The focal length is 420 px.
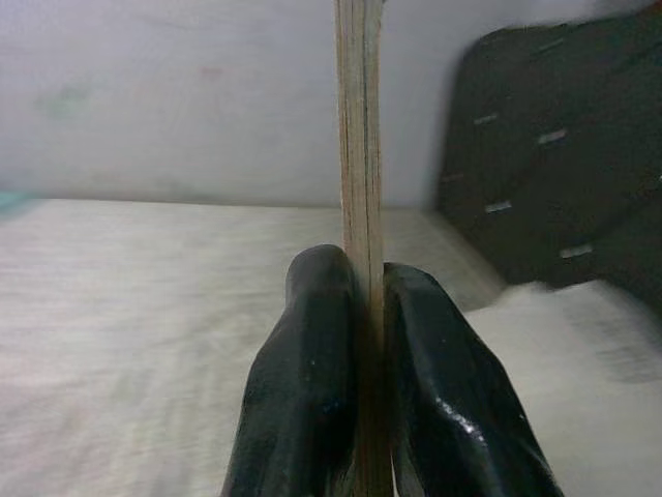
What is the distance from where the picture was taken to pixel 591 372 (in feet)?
1.533

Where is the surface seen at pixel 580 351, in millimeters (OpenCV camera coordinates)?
(294, 125, 501)

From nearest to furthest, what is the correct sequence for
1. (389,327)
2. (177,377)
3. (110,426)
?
(389,327)
(110,426)
(177,377)

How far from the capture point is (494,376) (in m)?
0.064

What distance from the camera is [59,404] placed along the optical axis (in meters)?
0.575

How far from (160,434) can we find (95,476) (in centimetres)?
8.1

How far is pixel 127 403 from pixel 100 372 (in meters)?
0.089

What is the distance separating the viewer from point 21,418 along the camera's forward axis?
0.550m

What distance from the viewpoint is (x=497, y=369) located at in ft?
0.214

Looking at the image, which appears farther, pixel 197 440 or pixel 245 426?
pixel 197 440

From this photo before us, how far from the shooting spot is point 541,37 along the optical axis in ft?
2.842

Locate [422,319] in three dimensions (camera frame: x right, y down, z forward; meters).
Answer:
(0.015, 0.012, 0.071)

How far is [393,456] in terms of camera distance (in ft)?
0.256

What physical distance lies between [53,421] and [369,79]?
649mm

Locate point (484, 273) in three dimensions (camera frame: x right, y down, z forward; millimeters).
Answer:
(362, 64, 1015)

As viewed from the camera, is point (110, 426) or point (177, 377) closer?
point (110, 426)

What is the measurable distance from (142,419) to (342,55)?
60.3 centimetres

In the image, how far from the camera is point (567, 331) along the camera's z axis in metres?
0.545

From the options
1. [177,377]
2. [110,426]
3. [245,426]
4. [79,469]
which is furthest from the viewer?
[177,377]

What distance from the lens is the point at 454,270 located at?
1.052 m

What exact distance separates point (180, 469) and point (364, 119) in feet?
1.764

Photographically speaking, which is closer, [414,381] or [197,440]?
[414,381]

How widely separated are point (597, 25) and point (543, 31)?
125 millimetres
